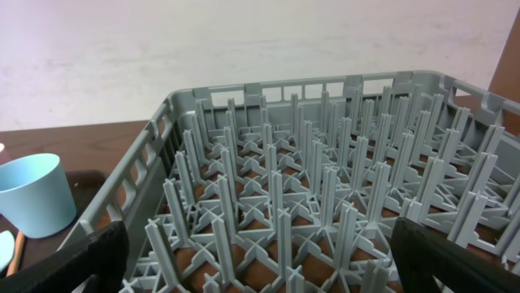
Horizontally, the light blue cup is offset from the gripper to the left.
For the fingertips to be even with the light blue cup, the arm must advance 16.8 cm.
